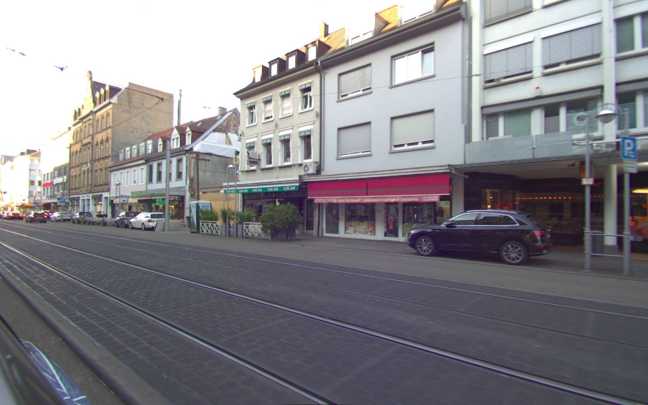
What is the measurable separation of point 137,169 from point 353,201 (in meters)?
32.8

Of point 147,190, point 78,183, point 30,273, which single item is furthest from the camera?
point 78,183

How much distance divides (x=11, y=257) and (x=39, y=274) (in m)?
4.33

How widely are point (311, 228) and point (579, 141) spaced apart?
1557cm

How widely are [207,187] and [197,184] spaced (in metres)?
2.65

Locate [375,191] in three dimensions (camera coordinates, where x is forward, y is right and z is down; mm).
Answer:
(16667, 2784, -497)

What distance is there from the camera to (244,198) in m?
26.2

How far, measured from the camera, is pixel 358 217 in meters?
19.1

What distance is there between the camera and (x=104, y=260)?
9885 millimetres

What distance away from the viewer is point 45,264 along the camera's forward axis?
356 inches

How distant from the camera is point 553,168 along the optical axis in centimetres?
1323

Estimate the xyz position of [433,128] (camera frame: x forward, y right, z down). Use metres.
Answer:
(16.36, 5.59, -3.45)

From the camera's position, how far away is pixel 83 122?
182ft

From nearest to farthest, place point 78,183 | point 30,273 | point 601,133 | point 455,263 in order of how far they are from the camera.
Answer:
point 30,273, point 455,263, point 601,133, point 78,183

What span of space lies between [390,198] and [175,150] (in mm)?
26816

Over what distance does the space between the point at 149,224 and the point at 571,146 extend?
1094 inches

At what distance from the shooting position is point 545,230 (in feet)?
32.7

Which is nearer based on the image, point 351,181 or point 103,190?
point 351,181

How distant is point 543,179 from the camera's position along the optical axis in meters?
16.8

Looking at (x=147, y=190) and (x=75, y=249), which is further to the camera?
(x=147, y=190)

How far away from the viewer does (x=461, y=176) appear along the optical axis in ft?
50.2

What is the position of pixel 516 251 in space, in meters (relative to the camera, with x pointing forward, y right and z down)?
(10.37, 6.08, 1.49)
